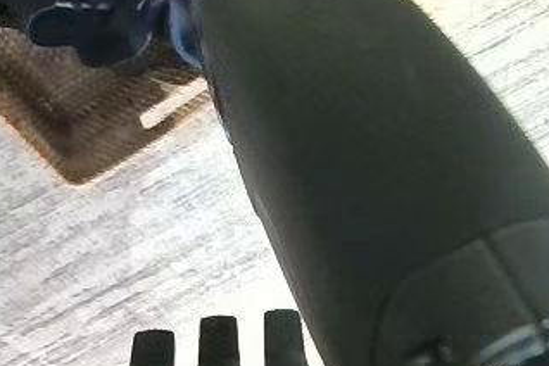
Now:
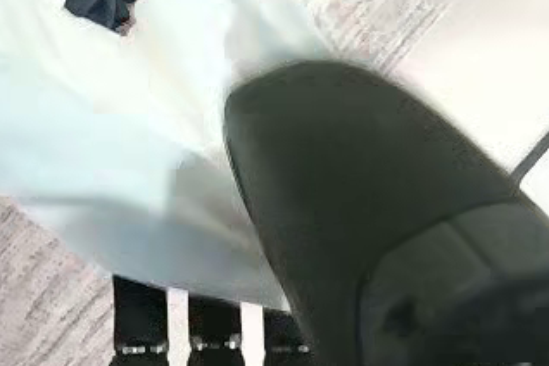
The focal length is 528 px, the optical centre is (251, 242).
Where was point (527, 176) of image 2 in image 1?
out of view
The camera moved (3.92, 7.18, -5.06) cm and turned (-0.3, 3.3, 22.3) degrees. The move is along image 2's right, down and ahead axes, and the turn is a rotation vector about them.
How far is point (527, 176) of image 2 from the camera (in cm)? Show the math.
Match in image 1: out of view, so can't triangulate
Depth ≈ 206.5 cm
